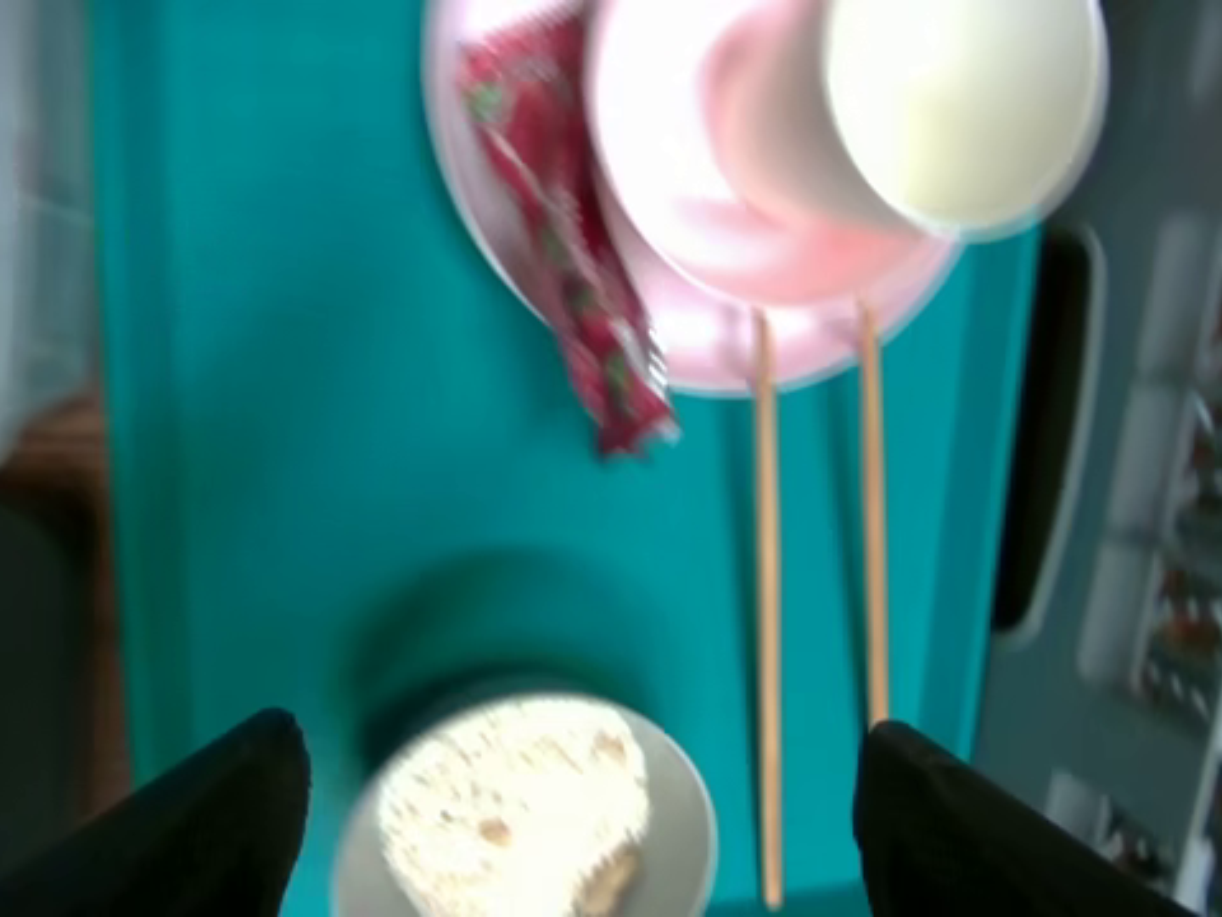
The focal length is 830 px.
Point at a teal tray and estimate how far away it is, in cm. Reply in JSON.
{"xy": [388, 538], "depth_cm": 27.4}
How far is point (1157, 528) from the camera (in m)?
0.266
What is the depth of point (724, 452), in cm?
29.4
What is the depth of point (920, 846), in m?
0.078
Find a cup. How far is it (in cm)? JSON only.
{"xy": [907, 113], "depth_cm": 19.0}
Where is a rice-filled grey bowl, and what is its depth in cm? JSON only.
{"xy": [693, 839], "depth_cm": 27.7}
